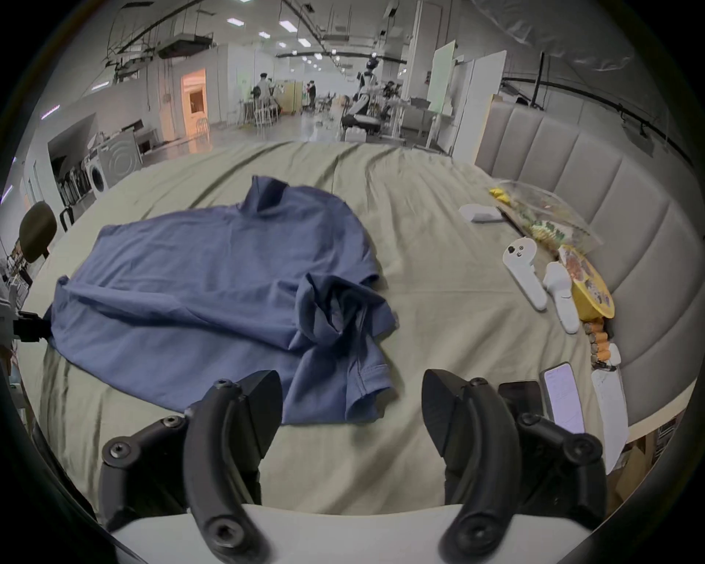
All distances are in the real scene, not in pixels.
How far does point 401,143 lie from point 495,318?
3781 mm

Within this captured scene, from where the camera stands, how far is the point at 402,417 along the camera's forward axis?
0.150 m

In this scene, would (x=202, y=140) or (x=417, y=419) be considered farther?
(x=202, y=140)

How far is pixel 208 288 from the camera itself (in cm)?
21.4

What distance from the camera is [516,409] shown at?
0.144 m

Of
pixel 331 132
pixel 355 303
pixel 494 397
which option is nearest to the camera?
pixel 494 397

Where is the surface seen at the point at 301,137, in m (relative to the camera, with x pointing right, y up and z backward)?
(-0.888, 2.521, -2.998)

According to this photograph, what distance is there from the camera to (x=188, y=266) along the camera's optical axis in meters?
0.232

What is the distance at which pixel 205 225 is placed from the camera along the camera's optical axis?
0.291 metres

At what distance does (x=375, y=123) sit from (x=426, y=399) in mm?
4111

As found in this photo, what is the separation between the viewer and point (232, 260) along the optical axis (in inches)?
9.70

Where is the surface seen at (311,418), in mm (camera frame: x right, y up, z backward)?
(-33, -109, -143)

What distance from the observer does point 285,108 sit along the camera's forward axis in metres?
4.860

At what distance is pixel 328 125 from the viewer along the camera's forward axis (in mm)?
3758

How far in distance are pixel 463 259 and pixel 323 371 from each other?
262mm

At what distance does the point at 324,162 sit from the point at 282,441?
0.598 metres

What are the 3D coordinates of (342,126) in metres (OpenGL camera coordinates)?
(-0.206, 3.120, -3.434)

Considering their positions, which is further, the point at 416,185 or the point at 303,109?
the point at 303,109

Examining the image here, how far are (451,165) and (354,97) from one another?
3842mm

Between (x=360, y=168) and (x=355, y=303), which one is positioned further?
(x=360, y=168)

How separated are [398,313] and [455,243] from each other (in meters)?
0.185

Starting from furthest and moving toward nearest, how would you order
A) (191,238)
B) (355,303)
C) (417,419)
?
(191,238), (355,303), (417,419)

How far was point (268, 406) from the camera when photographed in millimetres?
85
